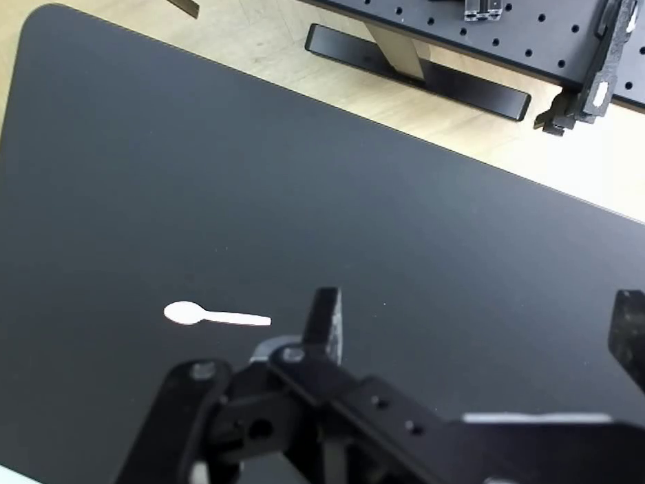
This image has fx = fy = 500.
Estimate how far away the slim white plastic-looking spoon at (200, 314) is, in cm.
71.9
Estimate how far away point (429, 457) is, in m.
0.076
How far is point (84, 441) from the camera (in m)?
0.767
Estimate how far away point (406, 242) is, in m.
0.651
